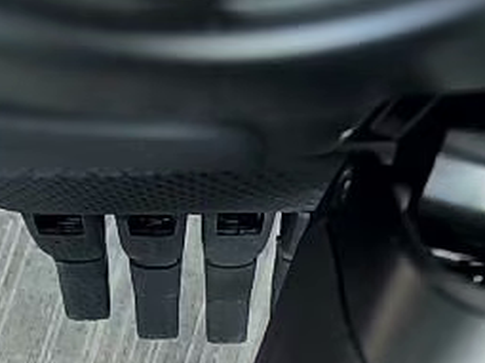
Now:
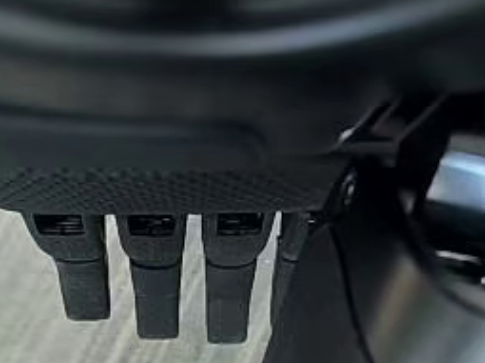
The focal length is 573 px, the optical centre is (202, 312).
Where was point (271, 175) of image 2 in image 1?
on the gripper
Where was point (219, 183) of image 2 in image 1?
on the gripper
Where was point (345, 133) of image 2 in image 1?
on the gripper
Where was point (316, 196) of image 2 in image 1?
on the gripper
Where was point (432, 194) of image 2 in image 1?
on the gripper
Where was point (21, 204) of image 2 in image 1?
on the gripper
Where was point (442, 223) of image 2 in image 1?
on the gripper
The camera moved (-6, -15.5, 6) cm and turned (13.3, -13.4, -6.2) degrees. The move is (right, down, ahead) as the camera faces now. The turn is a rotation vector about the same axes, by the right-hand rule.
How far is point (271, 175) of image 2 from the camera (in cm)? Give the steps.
In image 1: it moves with the camera, so can't triangulate
Depth ≈ 8.6 cm
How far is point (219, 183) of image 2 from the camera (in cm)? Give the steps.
In image 1: it moves with the camera, so can't triangulate
Depth ≈ 9.1 cm
